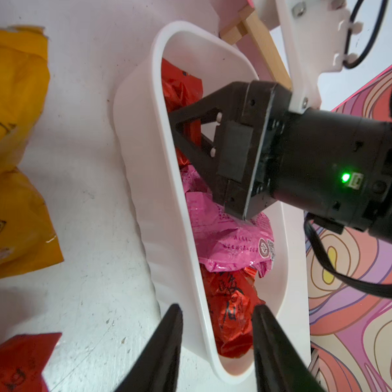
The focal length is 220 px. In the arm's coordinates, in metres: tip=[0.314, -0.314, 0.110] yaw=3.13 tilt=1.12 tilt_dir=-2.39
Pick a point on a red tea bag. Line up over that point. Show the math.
Red tea bag: at (232, 305)
Going straight down, the gripper lands at: (100, 290)
Offset right in the image ≈ 0.060 m
Offset up in the image ≈ -0.011 m
Image right, in the arm's axes = (cos(yaw), sin(yaw)) = (cos(3.13), sin(3.13)) = (-1.000, 0.012)
Image up, in the arm's axes = (-sin(yaw), cos(yaw)) = (-0.012, -1.000)
Move = offset right × image right + offset up × image up = 0.060 × (-1.000, 0.012) + (-0.011) × (-0.012, -1.000) = (-0.060, 0.012) m
New position = tip + move = (0.314, -0.314) + (-0.060, 0.012) = (0.254, -0.302) m
Distance to move = √((-0.060)² + 0.012²) = 0.061 m
Already lined up (within 0.02 m)? 0.061 ≥ 0.02, so no
